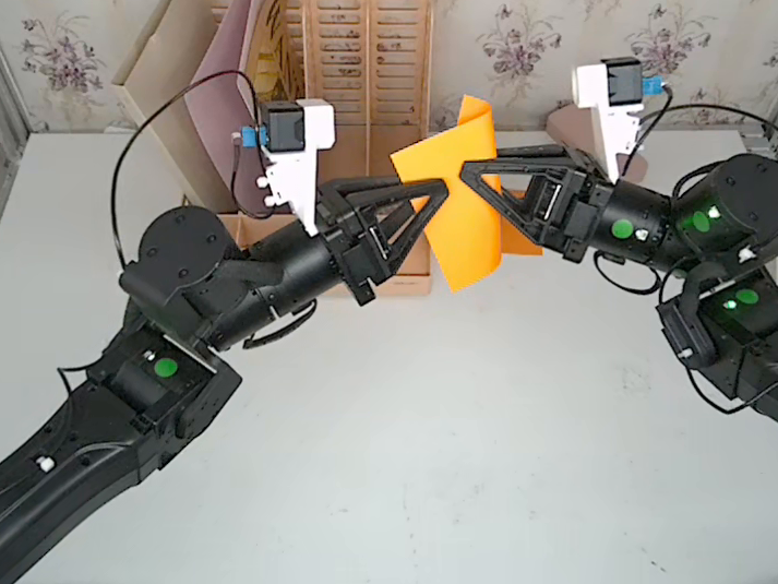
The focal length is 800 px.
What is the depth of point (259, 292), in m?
0.561
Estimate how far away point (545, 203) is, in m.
0.587
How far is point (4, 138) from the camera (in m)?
1.226
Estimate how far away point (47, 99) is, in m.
1.223
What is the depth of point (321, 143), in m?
0.552
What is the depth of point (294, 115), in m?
0.540
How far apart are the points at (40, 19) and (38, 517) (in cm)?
85.0
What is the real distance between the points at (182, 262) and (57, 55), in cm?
80.8
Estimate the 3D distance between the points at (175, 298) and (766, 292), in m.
0.420
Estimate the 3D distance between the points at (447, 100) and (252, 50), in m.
0.411
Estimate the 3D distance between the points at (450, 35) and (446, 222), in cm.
59.4
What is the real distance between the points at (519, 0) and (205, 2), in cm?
43.3
